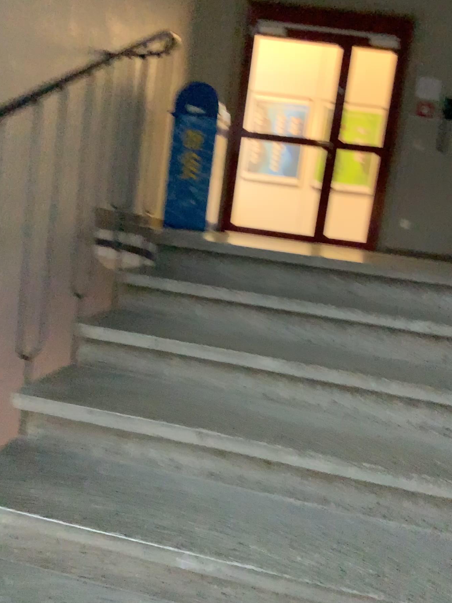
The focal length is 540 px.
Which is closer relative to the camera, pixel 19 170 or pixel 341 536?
pixel 341 536

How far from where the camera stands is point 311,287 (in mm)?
2226

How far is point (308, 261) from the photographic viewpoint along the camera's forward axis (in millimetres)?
2423

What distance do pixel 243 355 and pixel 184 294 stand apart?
46 centimetres

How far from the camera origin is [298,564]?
1245 millimetres

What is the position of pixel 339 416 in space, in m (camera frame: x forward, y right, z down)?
(1.72, 0.36, 0.37)

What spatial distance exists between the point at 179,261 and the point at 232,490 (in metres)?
1.16

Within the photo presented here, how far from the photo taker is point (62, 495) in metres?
1.39

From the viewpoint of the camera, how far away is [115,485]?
1.47 m

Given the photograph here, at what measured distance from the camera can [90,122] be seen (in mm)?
2893

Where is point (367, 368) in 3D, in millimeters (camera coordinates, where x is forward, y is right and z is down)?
(1837, 479, 227)

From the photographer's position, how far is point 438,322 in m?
2.12

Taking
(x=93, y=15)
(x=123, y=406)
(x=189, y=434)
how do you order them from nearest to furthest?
(x=189, y=434)
(x=123, y=406)
(x=93, y=15)

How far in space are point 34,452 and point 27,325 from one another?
858 millimetres

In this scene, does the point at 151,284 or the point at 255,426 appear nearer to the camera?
the point at 255,426

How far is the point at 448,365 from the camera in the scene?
1.92 meters

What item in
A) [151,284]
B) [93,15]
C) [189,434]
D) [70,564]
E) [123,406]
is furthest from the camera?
[93,15]

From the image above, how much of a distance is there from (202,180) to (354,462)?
306 cm

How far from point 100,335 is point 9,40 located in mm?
1170

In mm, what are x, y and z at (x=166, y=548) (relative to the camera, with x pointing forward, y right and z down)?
(1258, -136, 568)

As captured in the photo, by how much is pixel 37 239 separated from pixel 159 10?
197 cm

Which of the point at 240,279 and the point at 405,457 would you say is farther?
the point at 240,279

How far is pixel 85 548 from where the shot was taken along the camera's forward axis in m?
1.32
